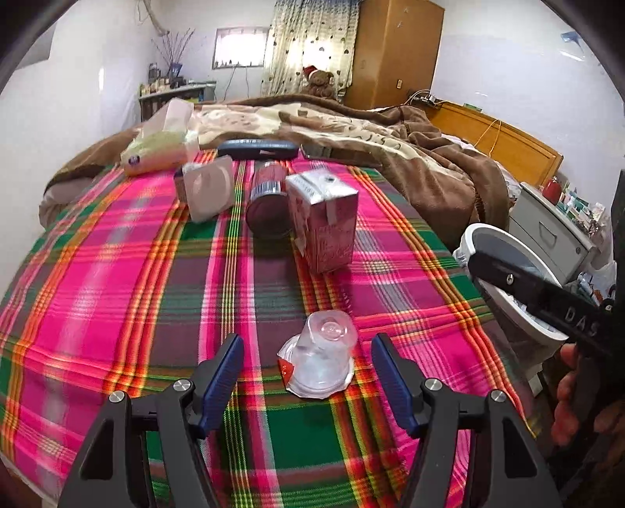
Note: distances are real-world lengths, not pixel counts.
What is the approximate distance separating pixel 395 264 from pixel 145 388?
23.1 centimetres

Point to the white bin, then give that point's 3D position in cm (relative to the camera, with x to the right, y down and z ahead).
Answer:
(501, 245), at (35.1, -5.4, 33.5)

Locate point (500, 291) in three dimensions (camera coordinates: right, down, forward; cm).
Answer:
(21.3, 1.8, 20.6)

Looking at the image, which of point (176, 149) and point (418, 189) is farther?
point (418, 189)

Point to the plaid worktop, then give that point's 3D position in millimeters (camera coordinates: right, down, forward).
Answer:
(116, 281), at (-171, 6, 163)

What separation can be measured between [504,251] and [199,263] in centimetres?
47.9

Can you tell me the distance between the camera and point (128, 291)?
0.523 ft

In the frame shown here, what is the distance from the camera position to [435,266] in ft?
0.77

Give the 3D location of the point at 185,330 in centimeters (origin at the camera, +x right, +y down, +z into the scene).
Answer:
(-8.5, 3.8, 14.7)

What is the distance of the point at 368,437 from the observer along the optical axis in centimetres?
11.0

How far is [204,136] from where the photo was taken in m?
0.64

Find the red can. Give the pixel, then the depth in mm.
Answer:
(268, 205), 203 mm

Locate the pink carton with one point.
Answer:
(324, 220)

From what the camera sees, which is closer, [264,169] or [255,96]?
[264,169]

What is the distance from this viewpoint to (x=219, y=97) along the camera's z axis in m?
1.91

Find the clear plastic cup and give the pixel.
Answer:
[320, 358]

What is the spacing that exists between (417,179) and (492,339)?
2.113 feet

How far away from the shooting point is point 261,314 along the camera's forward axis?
166 millimetres

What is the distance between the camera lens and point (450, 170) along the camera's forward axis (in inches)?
30.05

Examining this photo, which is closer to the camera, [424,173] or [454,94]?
[424,173]

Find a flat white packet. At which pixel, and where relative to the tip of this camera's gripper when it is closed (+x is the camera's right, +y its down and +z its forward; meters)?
(206, 187), offset (-0.107, -0.125, 0.092)

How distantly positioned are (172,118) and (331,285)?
15.64 inches

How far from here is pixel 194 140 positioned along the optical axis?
1.156 feet
